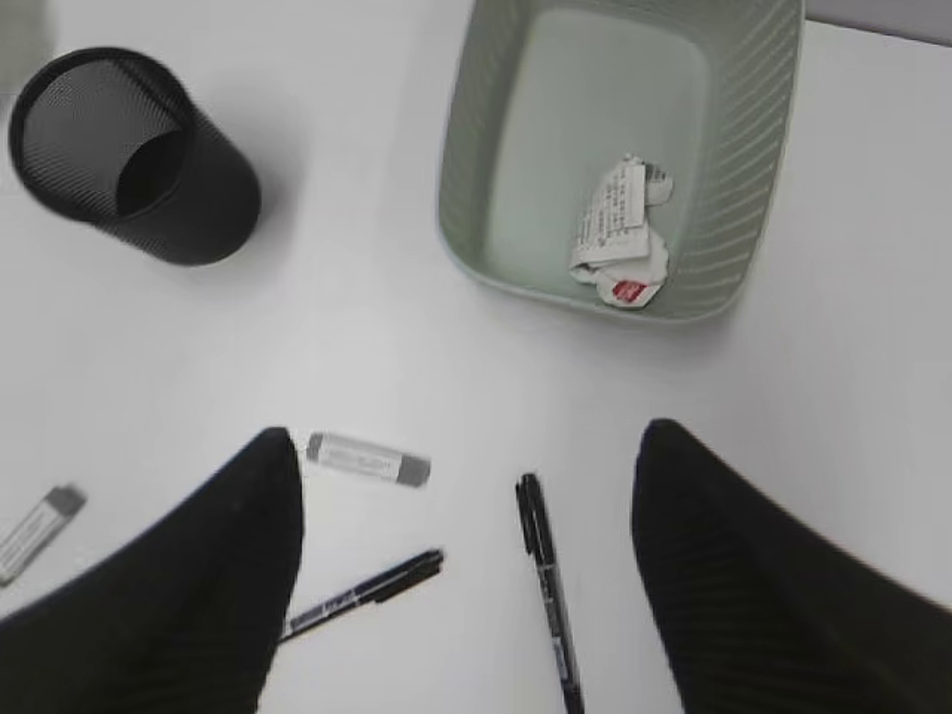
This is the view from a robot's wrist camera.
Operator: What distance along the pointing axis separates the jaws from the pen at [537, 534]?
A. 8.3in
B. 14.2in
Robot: A.
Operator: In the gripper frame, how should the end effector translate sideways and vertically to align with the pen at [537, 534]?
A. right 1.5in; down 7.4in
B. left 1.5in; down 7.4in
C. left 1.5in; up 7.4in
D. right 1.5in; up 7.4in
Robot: A.
